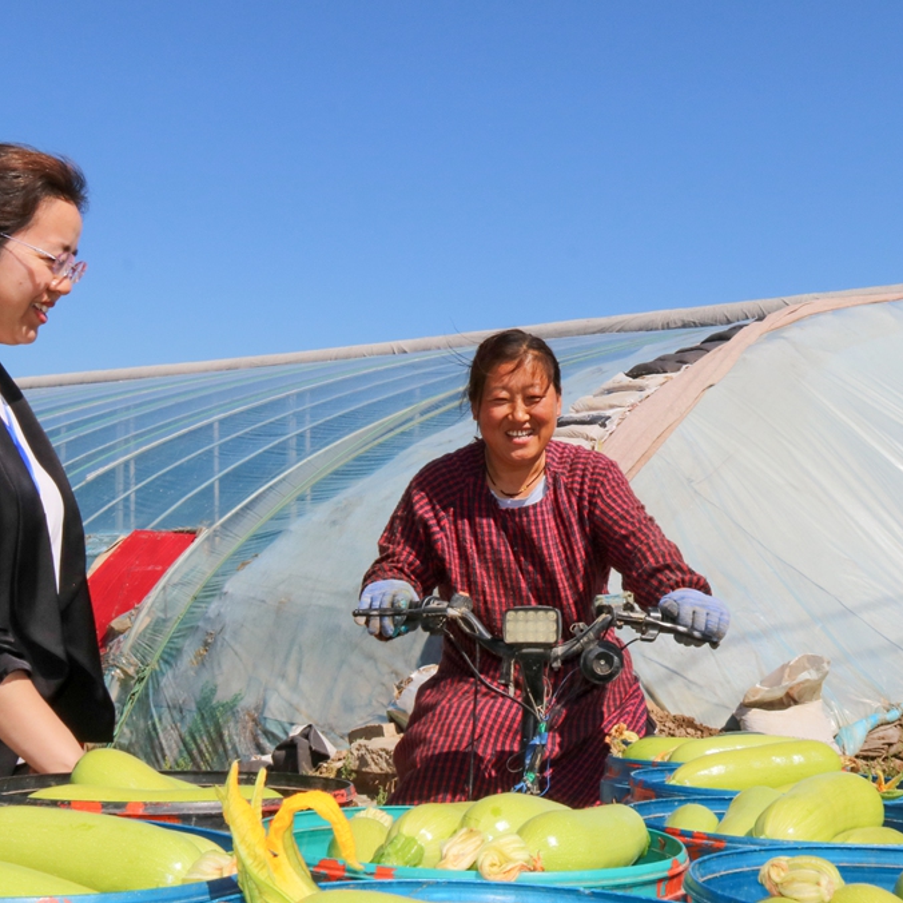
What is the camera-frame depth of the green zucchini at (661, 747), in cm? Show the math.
Opposite edges: (622, 756), (691, 738)
Actual size across the line of sight ≈ 14.9 cm
Size in pixels = sqrt((691 - 622)^2 + (756 - 738)^2) = 71 px
Focal length ≈ 1280 px
Distance = focal length * actual size / size in pixels = 1280 * 14.9 / 71 = 268.6 cm
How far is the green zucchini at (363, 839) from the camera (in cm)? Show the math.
Opposite edges: (329, 840), (384, 840)
Actual size across the line of sight ≈ 6.8 cm
Size in pixels = 384 - 329 = 55 px
Distance = focal length * actual size / size in pixels = 1280 * 6.8 / 55 = 158.3 cm
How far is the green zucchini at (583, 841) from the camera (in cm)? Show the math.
Opposite edges: (526, 845), (647, 831)
Actual size across the line of sight ≈ 14.0 cm
Size in pixels = sqrt((647 - 526)^2 + (845 - 831)^2) = 122 px
Distance = focal length * actual size / size in pixels = 1280 * 14.0 / 122 = 146.9 cm
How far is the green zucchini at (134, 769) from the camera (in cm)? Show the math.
Opposite edges: (71, 777), (197, 787)
Actual size across the line of sight ≈ 17.8 cm
Size in pixels = sqrt((197 - 71)^2 + (787 - 777)^2) = 126 px
Distance = focal length * actual size / size in pixels = 1280 * 17.8 / 126 = 180.8 cm
